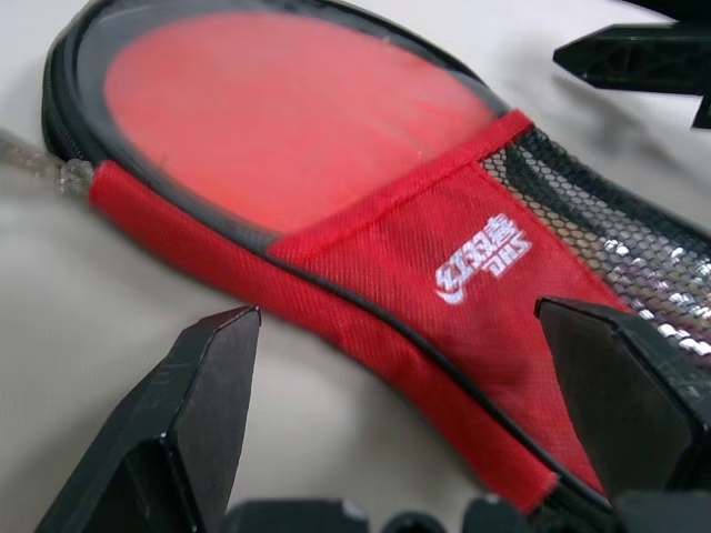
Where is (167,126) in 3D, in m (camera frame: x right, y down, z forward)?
(-0.055, -0.041, 0.126)

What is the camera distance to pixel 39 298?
0.104 meters

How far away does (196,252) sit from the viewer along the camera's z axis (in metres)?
0.108

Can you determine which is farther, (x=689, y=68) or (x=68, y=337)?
(x=689, y=68)

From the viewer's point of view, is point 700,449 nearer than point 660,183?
Yes

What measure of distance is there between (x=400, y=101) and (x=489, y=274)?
87 mm

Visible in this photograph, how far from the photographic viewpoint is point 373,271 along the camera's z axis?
115mm

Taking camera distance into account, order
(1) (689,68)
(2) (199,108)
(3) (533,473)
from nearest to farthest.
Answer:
(3) (533,473), (2) (199,108), (1) (689,68)

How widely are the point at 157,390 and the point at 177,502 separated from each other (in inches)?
0.64

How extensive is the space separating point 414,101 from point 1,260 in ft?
0.489

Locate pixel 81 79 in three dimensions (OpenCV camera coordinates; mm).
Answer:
(-77, -53, 121)

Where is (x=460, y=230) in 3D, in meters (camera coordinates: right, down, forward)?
(0.032, -0.012, 0.135)

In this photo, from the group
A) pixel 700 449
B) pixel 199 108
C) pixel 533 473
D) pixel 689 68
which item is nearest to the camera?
pixel 700 449

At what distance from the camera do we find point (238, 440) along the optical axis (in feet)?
0.273

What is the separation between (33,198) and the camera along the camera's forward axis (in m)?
0.116

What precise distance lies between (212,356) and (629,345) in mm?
70

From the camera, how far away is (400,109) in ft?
0.565

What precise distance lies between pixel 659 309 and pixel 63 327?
17.0 cm

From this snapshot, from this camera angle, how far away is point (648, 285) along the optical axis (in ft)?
0.476

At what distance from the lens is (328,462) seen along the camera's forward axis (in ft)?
0.333

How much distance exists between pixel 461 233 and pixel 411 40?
0.408 ft

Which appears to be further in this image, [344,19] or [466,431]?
[344,19]

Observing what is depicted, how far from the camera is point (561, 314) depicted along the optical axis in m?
0.094
